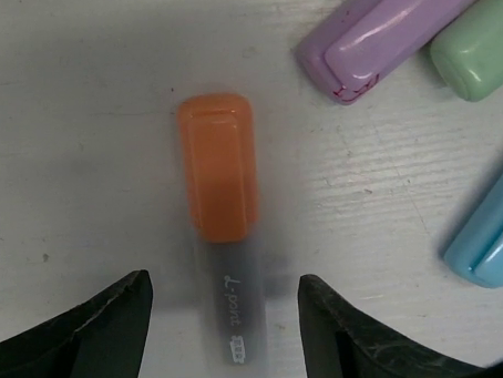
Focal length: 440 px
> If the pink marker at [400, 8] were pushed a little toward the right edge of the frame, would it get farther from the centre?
yes
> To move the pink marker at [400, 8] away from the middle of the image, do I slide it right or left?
right
